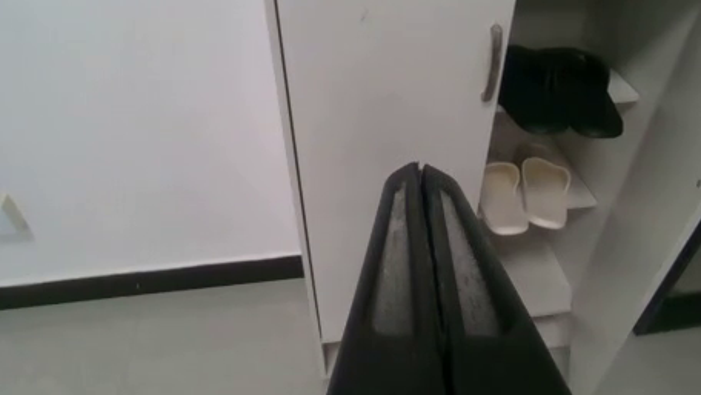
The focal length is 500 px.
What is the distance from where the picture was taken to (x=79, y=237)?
0.95 metres

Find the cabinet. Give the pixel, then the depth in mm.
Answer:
(398, 89), 514 mm

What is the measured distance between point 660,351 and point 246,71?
908mm

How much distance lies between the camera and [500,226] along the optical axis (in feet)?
2.34

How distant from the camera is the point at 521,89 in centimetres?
62.2

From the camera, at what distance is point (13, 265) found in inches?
38.69

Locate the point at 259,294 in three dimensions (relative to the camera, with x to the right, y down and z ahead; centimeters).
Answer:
(-18.6, 19.9, 105.2)

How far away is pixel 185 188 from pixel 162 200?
2.01 inches

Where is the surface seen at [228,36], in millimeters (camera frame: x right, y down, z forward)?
(-171, -228, 727)

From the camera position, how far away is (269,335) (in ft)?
3.23

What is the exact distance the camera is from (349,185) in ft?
1.94

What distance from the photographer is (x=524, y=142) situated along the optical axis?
0.87 m

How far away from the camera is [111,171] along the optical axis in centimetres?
86.2

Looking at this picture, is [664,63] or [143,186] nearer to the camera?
[664,63]

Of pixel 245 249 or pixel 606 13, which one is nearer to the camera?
pixel 606 13

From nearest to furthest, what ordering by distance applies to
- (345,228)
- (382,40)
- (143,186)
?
(382,40) < (345,228) < (143,186)

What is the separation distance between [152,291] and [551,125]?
83.6cm

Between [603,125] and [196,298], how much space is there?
32.47 inches
